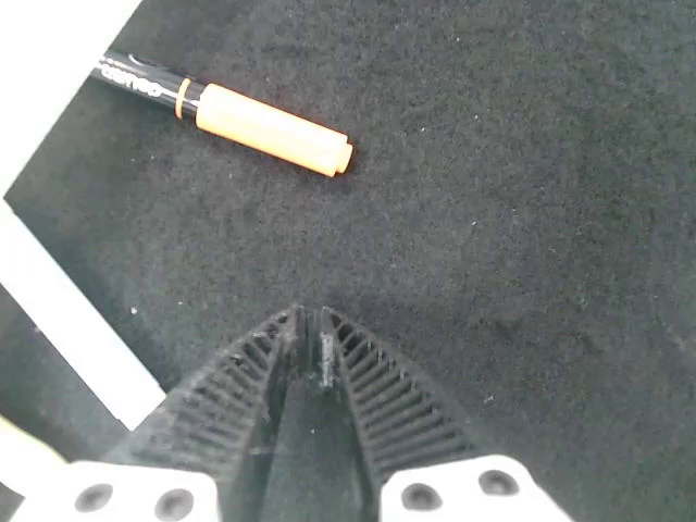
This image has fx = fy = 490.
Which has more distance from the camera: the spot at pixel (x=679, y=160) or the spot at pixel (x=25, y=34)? Looks like the spot at pixel (x=679, y=160).
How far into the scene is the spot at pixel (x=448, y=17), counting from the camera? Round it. About 15 cm.
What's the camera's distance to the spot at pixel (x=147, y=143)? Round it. I'd estimate 14 cm.
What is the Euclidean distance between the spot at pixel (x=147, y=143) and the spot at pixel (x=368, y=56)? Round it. The distance is about 7 cm.
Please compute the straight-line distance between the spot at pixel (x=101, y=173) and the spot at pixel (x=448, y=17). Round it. approx 11 cm
